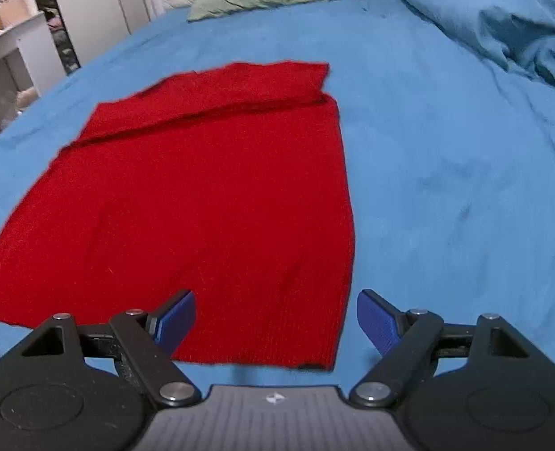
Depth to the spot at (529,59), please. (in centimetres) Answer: About 40.6 cm
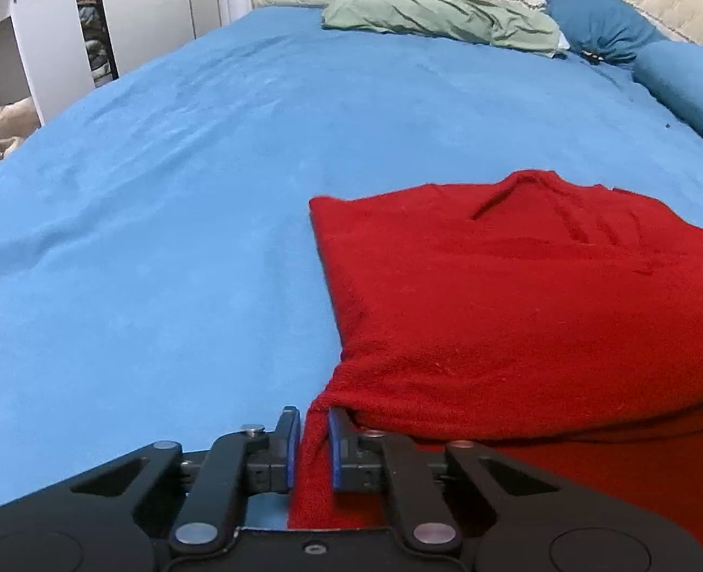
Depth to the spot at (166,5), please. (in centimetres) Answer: About 89.9 cm
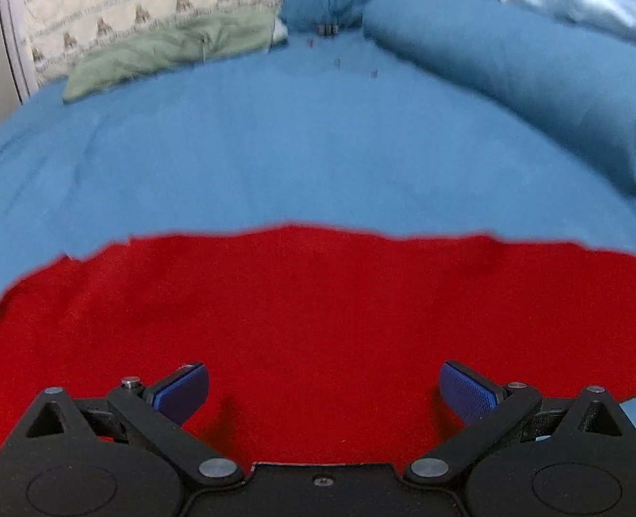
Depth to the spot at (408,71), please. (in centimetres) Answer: About 57.8 cm
